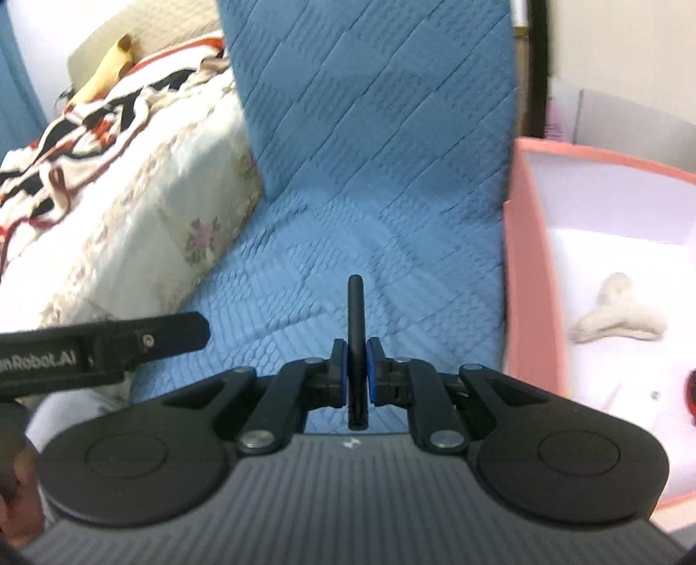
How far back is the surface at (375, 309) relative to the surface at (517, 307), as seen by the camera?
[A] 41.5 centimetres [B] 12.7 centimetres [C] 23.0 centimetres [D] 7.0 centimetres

[D] 7.0 centimetres

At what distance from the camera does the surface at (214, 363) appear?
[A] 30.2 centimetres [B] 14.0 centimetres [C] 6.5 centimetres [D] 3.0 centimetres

[A] 30.2 centimetres

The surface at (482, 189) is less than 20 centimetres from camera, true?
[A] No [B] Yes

[A] No

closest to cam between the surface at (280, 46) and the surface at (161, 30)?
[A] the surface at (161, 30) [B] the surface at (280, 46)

[B] the surface at (280, 46)

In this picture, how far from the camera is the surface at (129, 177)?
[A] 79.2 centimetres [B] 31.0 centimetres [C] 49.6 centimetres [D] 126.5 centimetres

[B] 31.0 centimetres

